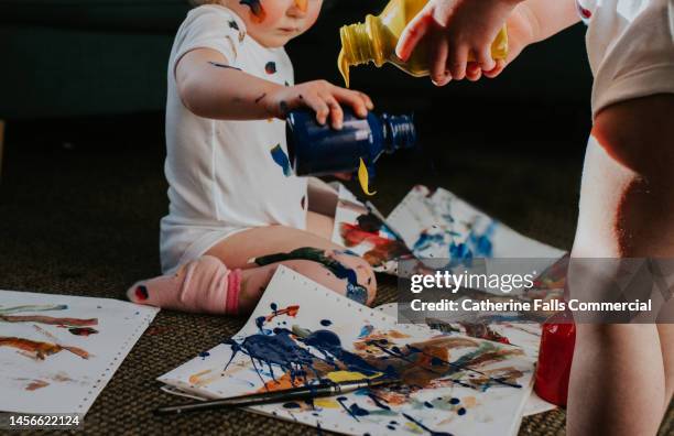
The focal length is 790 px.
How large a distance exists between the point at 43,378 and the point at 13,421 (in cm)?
6

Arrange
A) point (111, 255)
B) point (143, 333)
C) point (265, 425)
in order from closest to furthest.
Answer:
1. point (265, 425)
2. point (143, 333)
3. point (111, 255)

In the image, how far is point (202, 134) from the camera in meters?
0.87

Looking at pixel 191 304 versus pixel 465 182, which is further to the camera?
pixel 465 182

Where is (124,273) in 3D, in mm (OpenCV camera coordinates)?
(-251, 66, 938)

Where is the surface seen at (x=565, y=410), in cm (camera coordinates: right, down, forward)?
(19, 16, 66)

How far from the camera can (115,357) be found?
702mm

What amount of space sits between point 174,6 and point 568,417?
997mm

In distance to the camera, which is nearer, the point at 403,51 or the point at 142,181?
the point at 403,51

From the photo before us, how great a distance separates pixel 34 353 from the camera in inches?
27.2

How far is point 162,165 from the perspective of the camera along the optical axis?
4.61 feet

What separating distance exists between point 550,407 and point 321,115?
1.01 ft

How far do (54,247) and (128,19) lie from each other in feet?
1.55

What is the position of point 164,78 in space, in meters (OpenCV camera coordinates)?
(-0.30, -0.24, 1.38)

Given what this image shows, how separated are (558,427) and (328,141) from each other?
0.97 ft

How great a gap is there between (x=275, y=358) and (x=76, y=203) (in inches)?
24.7

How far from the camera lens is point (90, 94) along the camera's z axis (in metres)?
1.36

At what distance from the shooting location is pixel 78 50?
1336 millimetres

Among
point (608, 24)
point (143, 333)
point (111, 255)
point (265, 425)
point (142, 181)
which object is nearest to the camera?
point (608, 24)

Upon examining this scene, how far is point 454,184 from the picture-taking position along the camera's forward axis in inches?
53.4

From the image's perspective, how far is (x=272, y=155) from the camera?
905 millimetres

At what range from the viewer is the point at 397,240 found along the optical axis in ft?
3.29
